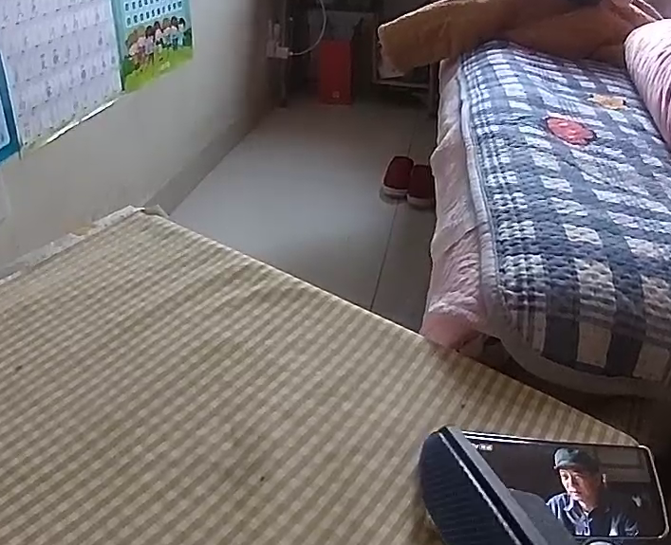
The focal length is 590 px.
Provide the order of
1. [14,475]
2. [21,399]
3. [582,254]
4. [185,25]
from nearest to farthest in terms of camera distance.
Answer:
[14,475], [21,399], [582,254], [185,25]

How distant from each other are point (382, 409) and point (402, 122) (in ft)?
6.62

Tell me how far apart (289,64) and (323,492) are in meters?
2.26

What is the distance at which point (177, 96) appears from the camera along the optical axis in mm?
1511

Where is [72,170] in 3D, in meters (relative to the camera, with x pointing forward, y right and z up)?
(1.085, -0.526, 0.212)

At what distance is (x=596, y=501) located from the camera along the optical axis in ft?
1.02

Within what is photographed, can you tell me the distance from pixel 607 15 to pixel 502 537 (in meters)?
1.51

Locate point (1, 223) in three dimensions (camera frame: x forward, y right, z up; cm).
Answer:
(89.2, -57.4, 8.8)

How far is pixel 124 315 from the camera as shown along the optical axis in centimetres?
44.9

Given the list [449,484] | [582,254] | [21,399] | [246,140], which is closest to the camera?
[449,484]

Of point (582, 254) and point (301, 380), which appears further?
point (582, 254)

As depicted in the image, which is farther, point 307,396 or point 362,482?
point 307,396

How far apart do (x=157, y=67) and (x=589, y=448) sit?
4.454 ft

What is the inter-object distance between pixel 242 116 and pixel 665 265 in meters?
1.78

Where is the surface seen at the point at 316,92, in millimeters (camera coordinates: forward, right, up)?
(2438, -60, 770)

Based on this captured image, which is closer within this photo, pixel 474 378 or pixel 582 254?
pixel 474 378

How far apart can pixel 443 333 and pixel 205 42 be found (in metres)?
1.48

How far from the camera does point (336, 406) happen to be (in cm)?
38.6

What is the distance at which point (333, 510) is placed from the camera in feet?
1.03

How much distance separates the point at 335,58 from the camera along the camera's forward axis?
7.693 ft

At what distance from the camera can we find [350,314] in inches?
18.56

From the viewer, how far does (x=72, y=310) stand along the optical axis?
0.45 m

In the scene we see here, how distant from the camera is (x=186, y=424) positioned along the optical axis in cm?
36.0
